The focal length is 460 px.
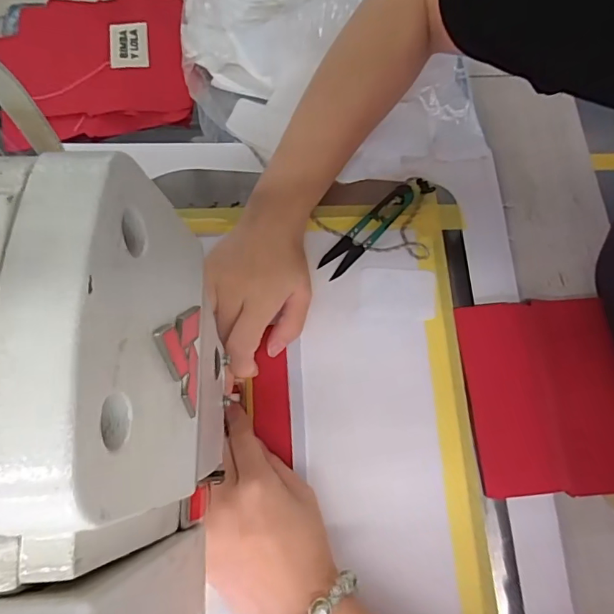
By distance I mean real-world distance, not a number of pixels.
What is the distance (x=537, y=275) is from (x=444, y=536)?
9.12 inches

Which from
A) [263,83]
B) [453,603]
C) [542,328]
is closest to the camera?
[453,603]

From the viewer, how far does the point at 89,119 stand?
16.64 inches

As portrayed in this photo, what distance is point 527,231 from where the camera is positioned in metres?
0.42

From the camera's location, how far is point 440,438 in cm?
33.8

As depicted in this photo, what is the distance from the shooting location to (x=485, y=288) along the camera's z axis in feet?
1.24

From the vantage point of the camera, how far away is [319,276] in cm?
37.9

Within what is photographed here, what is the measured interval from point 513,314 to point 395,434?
0.451 feet

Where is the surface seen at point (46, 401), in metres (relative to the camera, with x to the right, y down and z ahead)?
(-0.052, 0.019, 0.095)

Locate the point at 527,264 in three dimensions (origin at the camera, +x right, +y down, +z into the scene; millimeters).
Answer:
(196, -38, 406)

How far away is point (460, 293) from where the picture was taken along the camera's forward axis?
1.227ft

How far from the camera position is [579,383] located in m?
0.36

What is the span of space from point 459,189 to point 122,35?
34.9 centimetres

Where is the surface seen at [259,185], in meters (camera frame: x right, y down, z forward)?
(-0.037, -0.095, 0.361)

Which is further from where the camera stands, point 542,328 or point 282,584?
point 542,328

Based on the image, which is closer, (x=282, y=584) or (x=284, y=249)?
(x=282, y=584)

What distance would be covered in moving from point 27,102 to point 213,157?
277mm

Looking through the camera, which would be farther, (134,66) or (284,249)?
(134,66)

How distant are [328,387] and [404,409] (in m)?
0.06

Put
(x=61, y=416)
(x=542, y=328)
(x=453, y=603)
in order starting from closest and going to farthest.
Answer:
(x=61, y=416) → (x=453, y=603) → (x=542, y=328)

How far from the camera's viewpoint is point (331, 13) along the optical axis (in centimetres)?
40.6

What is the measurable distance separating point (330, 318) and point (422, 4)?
0.800 feet

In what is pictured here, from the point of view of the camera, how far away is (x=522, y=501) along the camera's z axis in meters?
0.32
